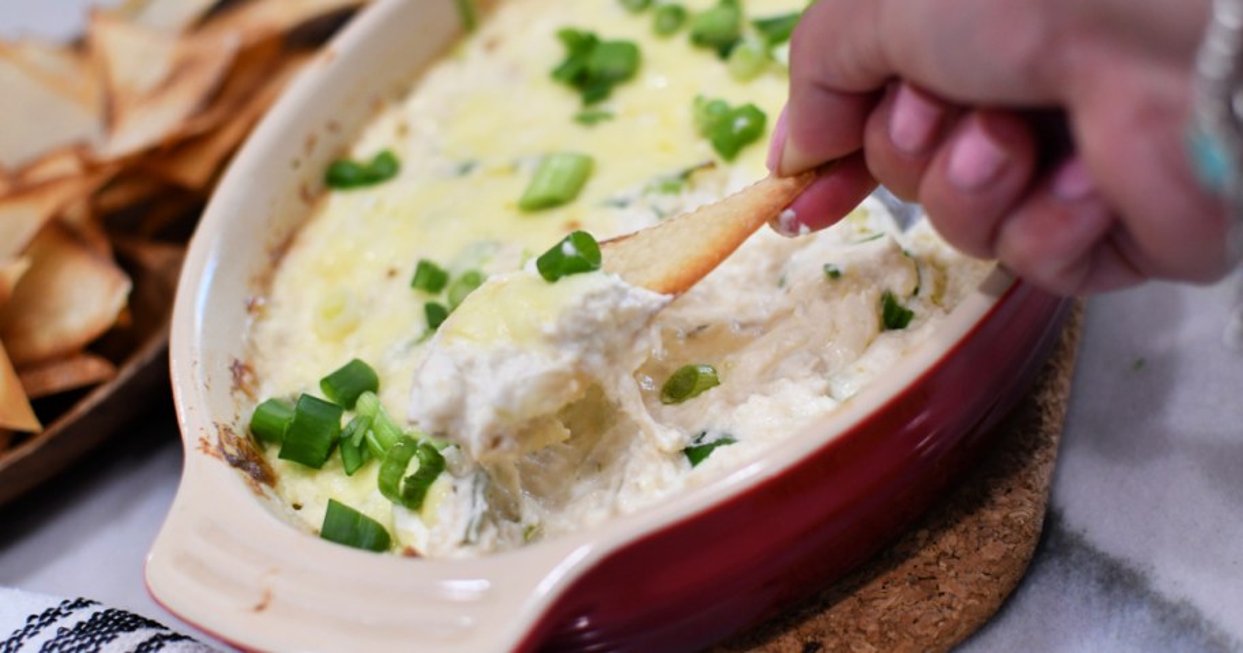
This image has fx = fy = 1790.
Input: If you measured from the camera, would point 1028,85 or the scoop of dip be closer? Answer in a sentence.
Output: That would be point 1028,85.
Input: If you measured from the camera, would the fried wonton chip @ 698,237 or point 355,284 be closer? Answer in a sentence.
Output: That would be the fried wonton chip @ 698,237.
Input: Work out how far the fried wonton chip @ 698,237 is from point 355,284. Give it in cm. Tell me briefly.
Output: 10.1 cm
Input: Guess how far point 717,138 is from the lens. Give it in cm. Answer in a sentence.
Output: The camera is 38.1 cm from point 717,138.
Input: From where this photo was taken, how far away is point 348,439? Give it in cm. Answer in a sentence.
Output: Point 348,439 sits about 34.3 cm away.
